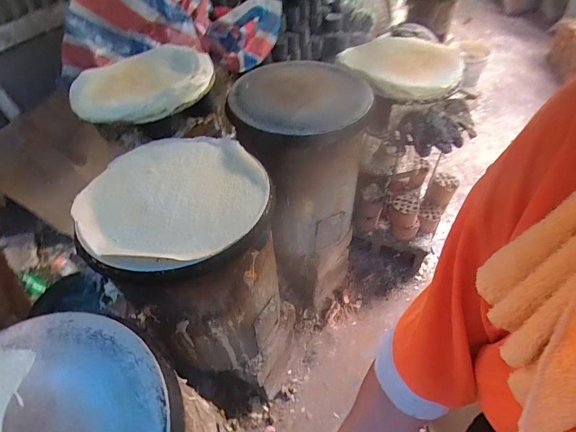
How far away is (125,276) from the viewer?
594 mm

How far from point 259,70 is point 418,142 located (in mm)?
502

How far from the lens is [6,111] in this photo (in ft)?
4.773

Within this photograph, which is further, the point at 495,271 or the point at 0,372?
the point at 0,372

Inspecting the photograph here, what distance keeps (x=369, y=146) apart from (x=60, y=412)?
120.3 centimetres

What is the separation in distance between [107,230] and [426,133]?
0.893 m

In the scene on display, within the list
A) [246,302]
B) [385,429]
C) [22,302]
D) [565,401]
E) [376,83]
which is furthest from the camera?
[22,302]

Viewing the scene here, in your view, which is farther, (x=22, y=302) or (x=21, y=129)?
(x=21, y=129)

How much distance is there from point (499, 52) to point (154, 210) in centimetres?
228.1

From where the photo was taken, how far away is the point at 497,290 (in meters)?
0.224

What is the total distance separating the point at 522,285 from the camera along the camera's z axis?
8.23 inches

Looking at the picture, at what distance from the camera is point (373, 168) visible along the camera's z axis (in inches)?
49.80

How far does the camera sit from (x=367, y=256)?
56.88 inches

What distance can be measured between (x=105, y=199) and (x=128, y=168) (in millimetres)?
109

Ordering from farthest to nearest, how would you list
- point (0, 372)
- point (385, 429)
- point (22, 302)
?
point (22, 302)
point (0, 372)
point (385, 429)

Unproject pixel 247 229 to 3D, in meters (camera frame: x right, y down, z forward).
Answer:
(-0.073, 0.024, 0.626)

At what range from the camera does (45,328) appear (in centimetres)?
51.9

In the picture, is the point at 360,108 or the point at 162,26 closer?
the point at 360,108

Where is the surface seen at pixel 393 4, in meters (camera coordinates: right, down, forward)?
(0.697, -1.392, 2.309)

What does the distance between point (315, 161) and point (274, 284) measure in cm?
32.6

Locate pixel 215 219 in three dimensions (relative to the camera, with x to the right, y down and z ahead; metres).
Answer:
(-0.135, 0.006, 0.652)

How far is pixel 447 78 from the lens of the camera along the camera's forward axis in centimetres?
108.2

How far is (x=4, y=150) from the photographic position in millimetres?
1586
